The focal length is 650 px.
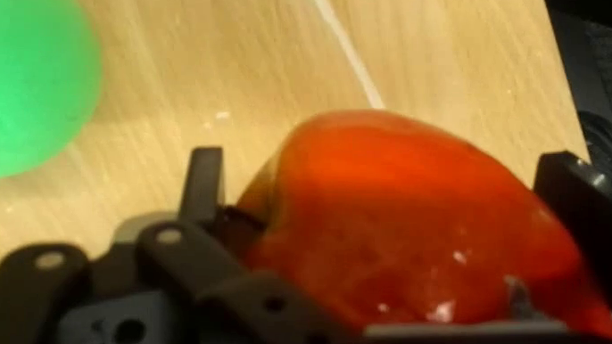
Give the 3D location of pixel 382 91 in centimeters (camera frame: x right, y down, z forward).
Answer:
(2.5, -2.7, 21.6)

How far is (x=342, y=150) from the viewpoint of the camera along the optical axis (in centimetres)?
13.6

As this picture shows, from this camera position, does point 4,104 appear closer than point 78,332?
No

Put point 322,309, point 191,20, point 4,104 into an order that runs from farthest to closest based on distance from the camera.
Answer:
point 191,20, point 4,104, point 322,309

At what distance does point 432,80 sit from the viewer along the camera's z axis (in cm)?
21.5

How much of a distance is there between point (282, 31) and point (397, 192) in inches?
3.88

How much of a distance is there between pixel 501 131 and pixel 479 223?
106mm

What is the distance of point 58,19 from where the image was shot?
16.4 centimetres

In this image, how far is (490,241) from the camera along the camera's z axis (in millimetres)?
122

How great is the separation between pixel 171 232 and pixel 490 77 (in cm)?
13.7

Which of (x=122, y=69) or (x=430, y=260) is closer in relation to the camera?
(x=430, y=260)

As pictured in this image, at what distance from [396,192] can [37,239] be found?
0.16 m

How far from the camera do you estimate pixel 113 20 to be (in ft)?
0.67

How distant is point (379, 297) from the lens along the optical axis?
0.11 m

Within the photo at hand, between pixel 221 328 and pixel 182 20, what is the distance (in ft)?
0.45

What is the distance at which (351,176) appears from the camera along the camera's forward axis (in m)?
0.13

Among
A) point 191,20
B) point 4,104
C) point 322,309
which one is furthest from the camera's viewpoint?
point 191,20

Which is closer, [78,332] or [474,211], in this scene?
[78,332]

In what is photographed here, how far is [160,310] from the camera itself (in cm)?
10.8

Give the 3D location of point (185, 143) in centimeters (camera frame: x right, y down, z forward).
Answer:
(-4.1, -1.0, 22.0)

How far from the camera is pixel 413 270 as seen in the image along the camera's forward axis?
11.6 centimetres

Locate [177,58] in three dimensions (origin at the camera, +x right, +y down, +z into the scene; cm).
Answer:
(-4.2, -3.7, 21.0)

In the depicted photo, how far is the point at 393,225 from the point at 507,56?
0.11 meters
